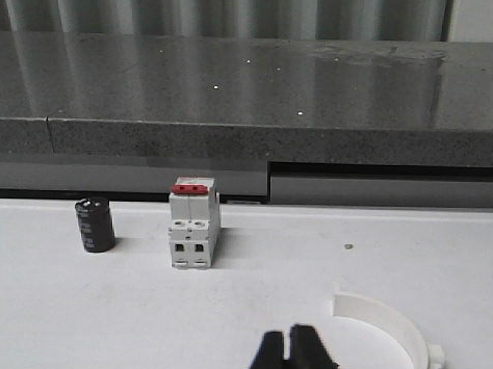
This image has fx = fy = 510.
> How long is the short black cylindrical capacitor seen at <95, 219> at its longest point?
52 millimetres.
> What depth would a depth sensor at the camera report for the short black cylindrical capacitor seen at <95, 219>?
475 millimetres.
